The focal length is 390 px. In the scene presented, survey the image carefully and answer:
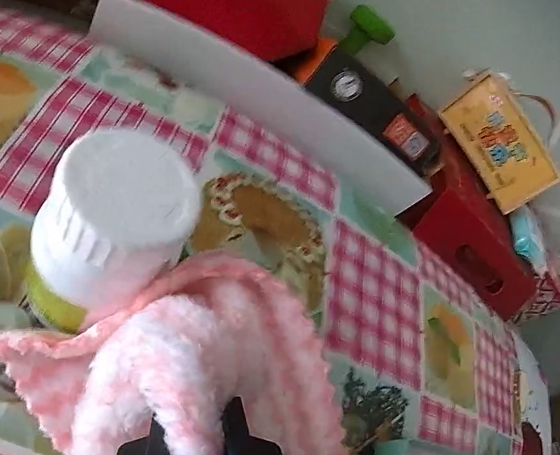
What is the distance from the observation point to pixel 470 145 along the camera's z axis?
1.934 feet

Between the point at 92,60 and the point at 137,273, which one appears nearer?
the point at 137,273

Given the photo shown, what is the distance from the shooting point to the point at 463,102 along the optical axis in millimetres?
572

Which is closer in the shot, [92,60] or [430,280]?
[92,60]

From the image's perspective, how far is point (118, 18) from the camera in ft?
1.05

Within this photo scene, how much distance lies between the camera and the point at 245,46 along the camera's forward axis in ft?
1.15

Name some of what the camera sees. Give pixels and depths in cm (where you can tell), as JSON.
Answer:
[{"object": "fluffy pink-and-white cloth", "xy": [195, 331]}, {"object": "white-capped bottle", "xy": [118, 208], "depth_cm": 11.0}]

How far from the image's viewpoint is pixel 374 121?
15.71 inches

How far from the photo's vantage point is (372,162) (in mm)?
421

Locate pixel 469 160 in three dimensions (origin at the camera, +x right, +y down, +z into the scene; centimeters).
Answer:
(34.0, -13.1, 63.5)

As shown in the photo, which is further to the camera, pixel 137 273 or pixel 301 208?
pixel 301 208

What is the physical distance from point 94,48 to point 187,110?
0.328ft

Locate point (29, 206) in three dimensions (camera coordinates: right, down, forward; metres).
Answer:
(-0.138, -0.018, 0.188)

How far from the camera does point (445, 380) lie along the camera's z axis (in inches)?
13.59

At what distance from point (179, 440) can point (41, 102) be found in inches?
9.60

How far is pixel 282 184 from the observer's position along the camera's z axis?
0.32m

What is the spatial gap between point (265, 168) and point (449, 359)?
0.26 m

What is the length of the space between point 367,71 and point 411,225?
0.745 feet
